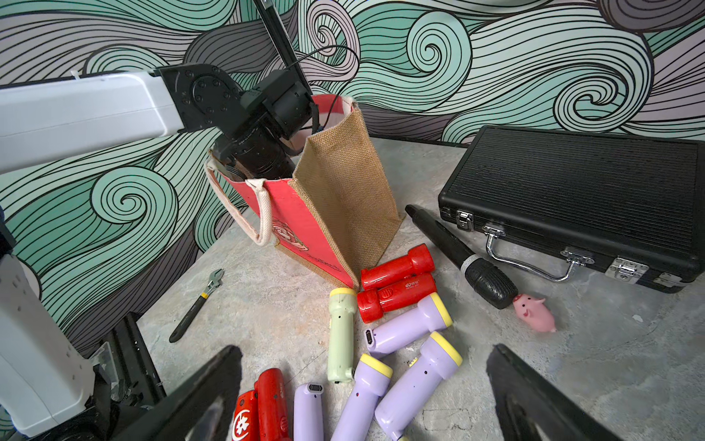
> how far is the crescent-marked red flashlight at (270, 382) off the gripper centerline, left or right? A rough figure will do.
Around 13 cm to the left.
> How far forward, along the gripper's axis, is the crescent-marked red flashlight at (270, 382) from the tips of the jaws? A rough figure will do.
The crescent-marked red flashlight at (270, 382) is 16 cm ahead.
